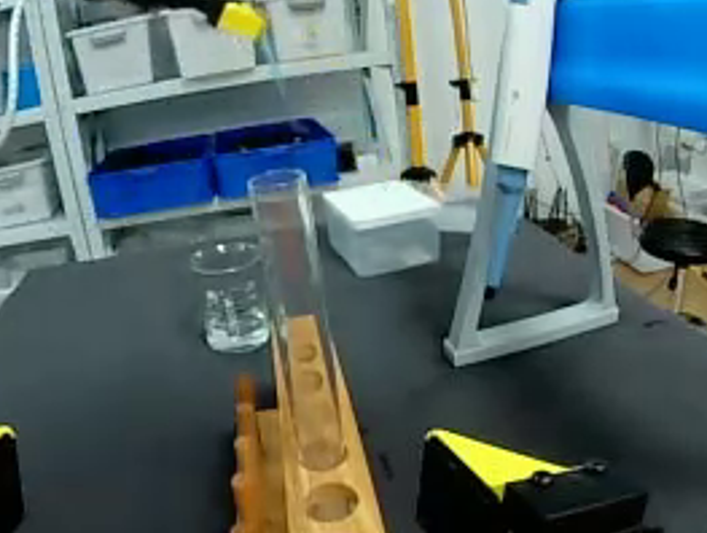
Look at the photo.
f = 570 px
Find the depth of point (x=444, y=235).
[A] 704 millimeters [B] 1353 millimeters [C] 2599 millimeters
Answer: A
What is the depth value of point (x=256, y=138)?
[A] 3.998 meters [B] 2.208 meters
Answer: B
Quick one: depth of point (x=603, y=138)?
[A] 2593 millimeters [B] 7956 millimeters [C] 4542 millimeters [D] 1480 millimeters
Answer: A
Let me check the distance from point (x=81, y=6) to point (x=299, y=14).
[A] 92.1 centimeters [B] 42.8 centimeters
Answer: A
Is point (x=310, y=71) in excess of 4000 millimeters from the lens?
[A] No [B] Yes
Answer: A
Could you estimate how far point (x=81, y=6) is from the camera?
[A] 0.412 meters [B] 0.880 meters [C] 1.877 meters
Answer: C
